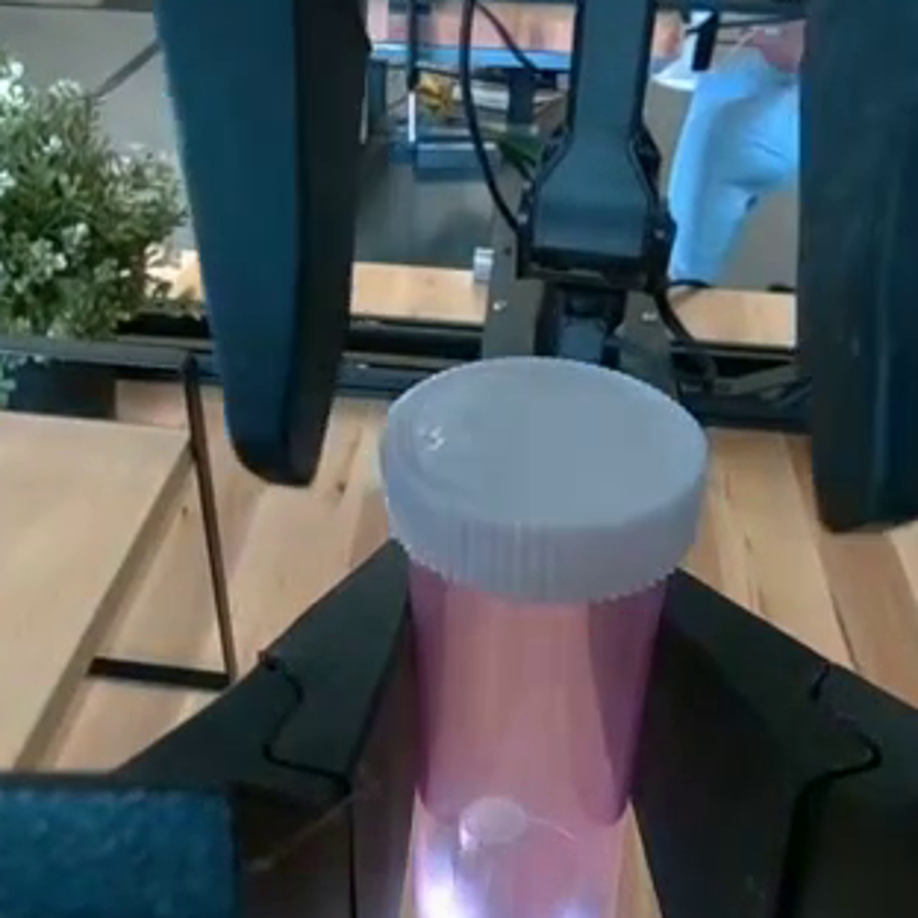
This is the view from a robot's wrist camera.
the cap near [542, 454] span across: 26 mm
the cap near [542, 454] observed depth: 81 mm
